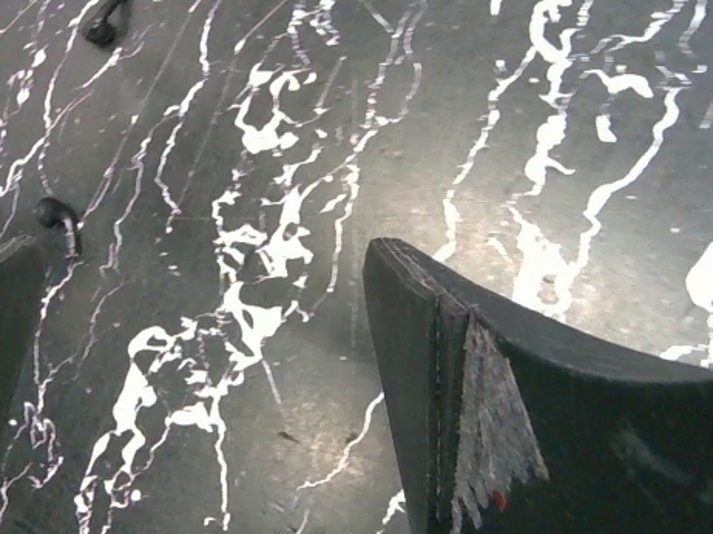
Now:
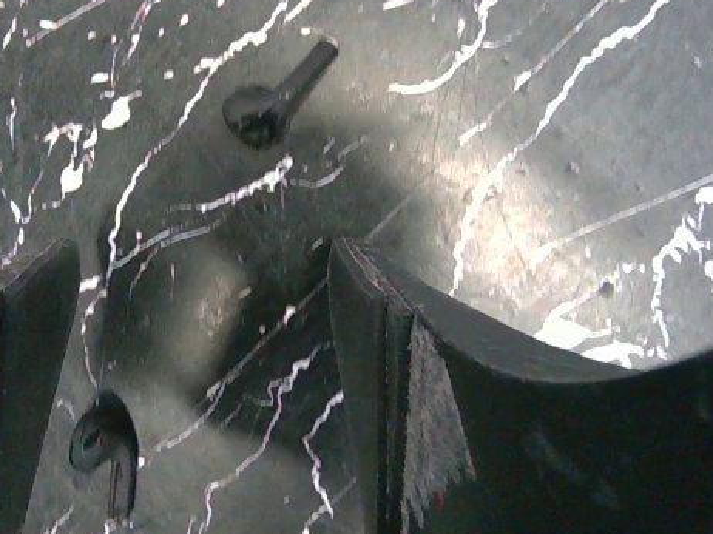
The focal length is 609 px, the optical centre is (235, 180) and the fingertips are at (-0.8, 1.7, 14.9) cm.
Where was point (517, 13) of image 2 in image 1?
out of view
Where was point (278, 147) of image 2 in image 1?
[112, 44]
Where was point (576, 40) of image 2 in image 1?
out of view
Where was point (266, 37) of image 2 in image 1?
[97, 0]
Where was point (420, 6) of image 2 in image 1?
out of view
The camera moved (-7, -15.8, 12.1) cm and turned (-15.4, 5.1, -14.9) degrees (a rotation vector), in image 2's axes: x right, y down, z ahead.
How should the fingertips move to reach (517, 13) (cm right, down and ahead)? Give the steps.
In image 1: out of view, so can't triangulate
Depth ≈ 14.5 cm
Right of the camera = (x - centre x) * depth / focal length = (517 - 235) * 14.5 / 609 = 6.7 cm
Down from the camera = (y - centre y) * depth / focal length = (13 - 180) * 14.5 / 609 = -4.0 cm
Offset = (right, down, depth) - fingertips = (6.7, -4.0, 14.5) - (-0.8, 1.7, 14.9) = (7.5, -5.7, -0.4) cm
Between the fingers? no
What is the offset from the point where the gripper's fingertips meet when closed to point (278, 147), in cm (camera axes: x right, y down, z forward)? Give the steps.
In image 1: (112, 44)
Lens distortion: small
Without the rotation = (112, 44) rotated by (15.4, -5.1, 14.9) degrees = (105, -187)
Disparity in y = -187 - 147 = -334 px
Pixels from centre = -187 - 180 = -367 px
Depth = (focal length * move down - pixels from centre * move ahead) / disparity = (609 * (-15.8) - (-367) * 12.1) / (-334) = (-9622.2 - (-4440.7)) / (-334) = -5181.5 / (-334) = 15.5 cm
Right of the camera = (x - centre x) * depth / focal length = (278 - 235) * 15.5 / 609 = 1.1 cm
Down from the camera = (y - centre y) * depth / focal length = (147 - 180) * 15.5 / 609 = -0.8 cm
Offset = (right, down, depth) - fingertips = (1.1, -0.8, 15.5) - (-0.8, 1.7, 14.9) = (1.9, -2.5, 0.6) cm
Between the fingers? no
